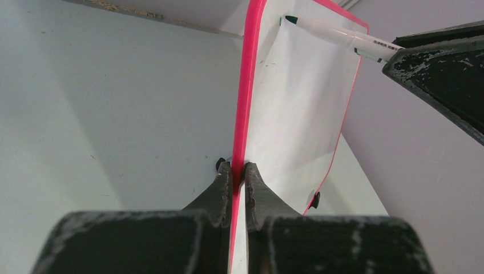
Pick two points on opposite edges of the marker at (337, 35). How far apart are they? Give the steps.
Real size: about 5.8 cm
Opposite edges: (285, 17), (392, 55)
Size in the image = sqrt((392 - 285)^2 + (55 - 17)^2) = 114 px
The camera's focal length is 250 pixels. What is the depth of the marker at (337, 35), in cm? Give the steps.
Depth = focal length * real size / size in the image = 250 * 5.8 / 114 = 12.7 cm
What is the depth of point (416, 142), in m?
0.723
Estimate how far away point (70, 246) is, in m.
0.032
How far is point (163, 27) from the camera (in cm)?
42.2
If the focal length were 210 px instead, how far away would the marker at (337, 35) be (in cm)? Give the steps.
Depth = focal length * real size / size in the image = 210 * 5.8 / 114 = 10.7 cm
